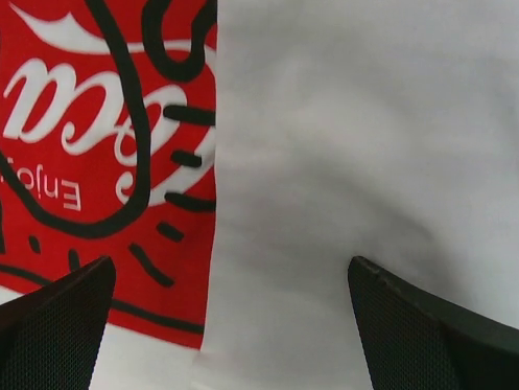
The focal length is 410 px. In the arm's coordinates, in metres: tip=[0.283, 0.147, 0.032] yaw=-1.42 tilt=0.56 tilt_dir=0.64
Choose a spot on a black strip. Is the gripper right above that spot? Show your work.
Black strip: pixel (137, 251)
Where the gripper would land: (244, 243)
Offset right in the picture ~ -0.049 m
Offset up in the picture ~ -0.010 m
Picture right, in the arm's axes = (cos(yaw), sin(yaw)) = (cos(-1.42), sin(-1.42)) = (0.150, -0.989)
Picture up, in the arm's axes = (-sin(yaw), cos(yaw)) = (0.989, 0.150)
Move = offset right * picture right + offset up * picture up = -0.049 * (0.150, -0.989) + (-0.010) * (0.989, 0.150) = (-0.017, 0.047) m
Goal = tip + move = (0.283, 0.147) + (-0.017, 0.047) = (0.266, 0.194) m
Distance to move = sqrt((-0.017)**2 + 0.047**2) = 0.050 m
Lined up (within 0.02 m)? 0.050 >= 0.02, so no
